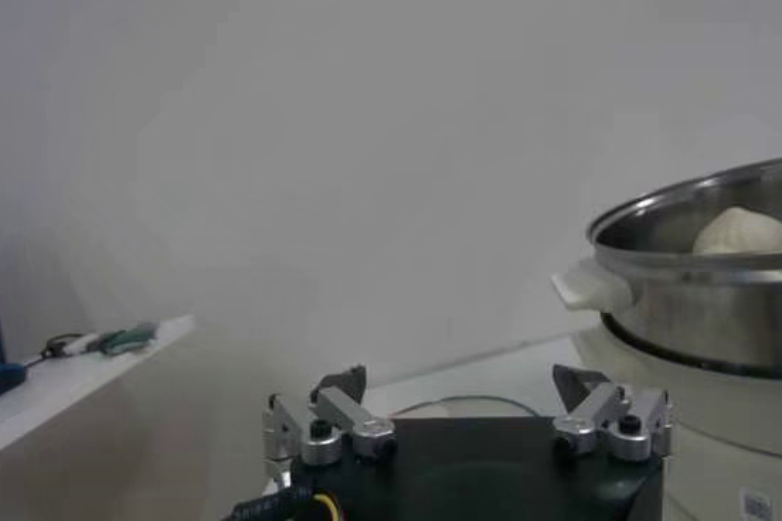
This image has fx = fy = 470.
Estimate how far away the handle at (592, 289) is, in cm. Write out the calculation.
True span ≈ 4.2 cm
Endpoints: (564, 304), (618, 276)
Span in pixels = √((618 - 564)² + (304 - 276)²) = 61 px
Depth = focal length · true span / span in pixels = 470 · 4.2 / 61 = 32.4 cm
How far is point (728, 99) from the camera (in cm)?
64.7
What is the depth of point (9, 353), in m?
0.753
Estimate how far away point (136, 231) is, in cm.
70.9
